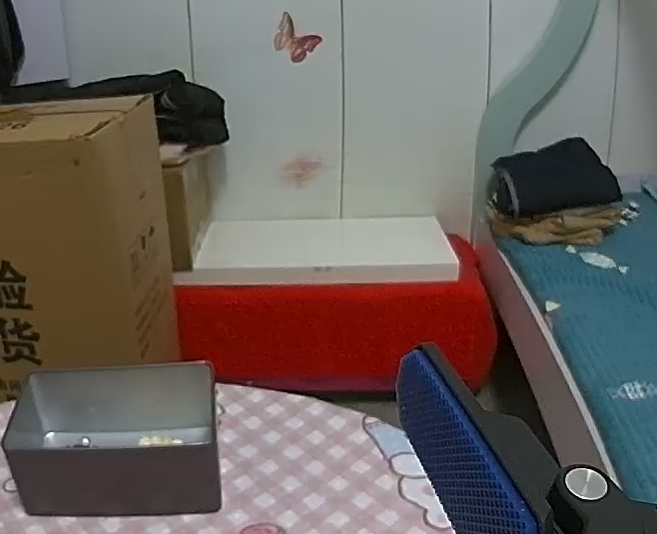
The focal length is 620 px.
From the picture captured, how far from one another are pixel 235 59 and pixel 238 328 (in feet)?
2.315

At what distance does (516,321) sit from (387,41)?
780 millimetres

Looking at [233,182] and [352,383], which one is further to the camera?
[233,182]

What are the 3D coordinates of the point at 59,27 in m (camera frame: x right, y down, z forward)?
(-0.695, -0.638, 1.437)

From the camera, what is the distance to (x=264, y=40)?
1546mm

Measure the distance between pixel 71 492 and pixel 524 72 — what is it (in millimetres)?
1549

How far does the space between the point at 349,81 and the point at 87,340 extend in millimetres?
969

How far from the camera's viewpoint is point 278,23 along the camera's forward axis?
1528mm

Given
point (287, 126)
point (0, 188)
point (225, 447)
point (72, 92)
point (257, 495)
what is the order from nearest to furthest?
point (257, 495) → point (225, 447) → point (0, 188) → point (72, 92) → point (287, 126)

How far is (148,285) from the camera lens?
1.176m

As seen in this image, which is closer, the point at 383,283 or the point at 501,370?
the point at 383,283

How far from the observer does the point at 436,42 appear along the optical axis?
1.562 metres

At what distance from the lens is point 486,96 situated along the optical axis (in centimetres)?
162.8

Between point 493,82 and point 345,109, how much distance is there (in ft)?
1.388

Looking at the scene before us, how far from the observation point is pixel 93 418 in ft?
1.527

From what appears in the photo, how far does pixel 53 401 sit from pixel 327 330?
1055 mm

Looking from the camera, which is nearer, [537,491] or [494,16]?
[537,491]

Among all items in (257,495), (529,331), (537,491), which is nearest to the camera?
(537,491)

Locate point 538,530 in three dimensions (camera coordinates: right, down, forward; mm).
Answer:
(32, 37, 80)

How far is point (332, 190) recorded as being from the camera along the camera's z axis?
173.7 centimetres

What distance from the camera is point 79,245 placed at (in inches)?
38.43

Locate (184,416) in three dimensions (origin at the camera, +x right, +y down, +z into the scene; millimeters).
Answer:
(-112, 122, 481)

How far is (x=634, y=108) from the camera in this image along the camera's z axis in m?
1.633
